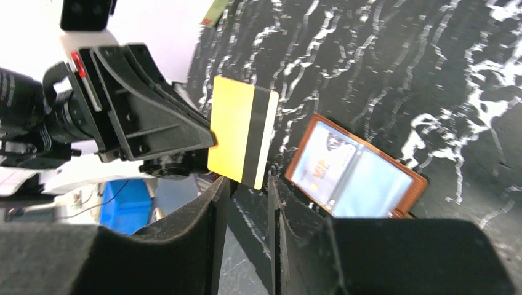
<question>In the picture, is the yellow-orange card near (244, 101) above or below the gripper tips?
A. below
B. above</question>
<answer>B</answer>
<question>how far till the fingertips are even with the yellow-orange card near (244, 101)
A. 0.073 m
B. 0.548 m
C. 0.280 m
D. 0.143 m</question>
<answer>A</answer>
